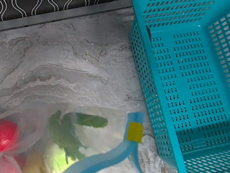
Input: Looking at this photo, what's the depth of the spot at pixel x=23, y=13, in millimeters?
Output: Looking through the camera, the spot at pixel x=23, y=13 is about 433 mm away.
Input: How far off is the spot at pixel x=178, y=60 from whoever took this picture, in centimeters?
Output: From the lens, the spot at pixel x=178, y=60 is about 51.7 cm away.
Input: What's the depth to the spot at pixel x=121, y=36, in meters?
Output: In camera coordinates, the spot at pixel x=121, y=36 has a depth of 0.489 m.
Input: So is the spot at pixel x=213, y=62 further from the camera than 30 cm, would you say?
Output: yes
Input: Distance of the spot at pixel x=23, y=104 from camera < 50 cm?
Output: yes
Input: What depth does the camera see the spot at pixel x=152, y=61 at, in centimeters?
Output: Relative to the camera, the spot at pixel x=152, y=61 sits at a depth of 36.3 cm.
